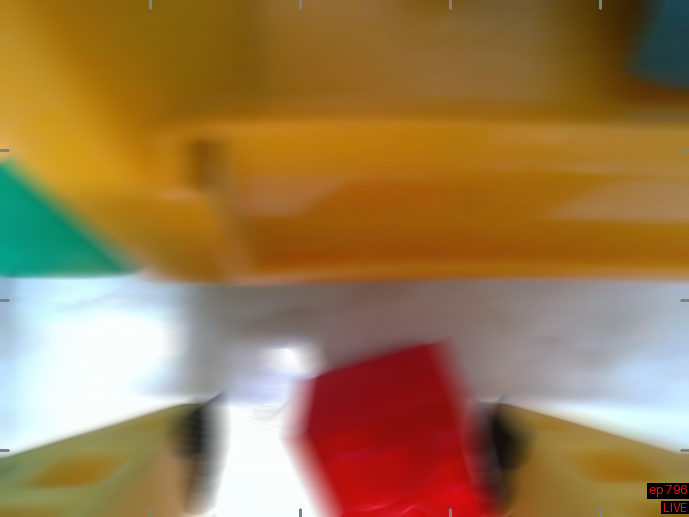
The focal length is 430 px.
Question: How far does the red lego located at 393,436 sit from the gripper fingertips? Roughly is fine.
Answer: 2 cm

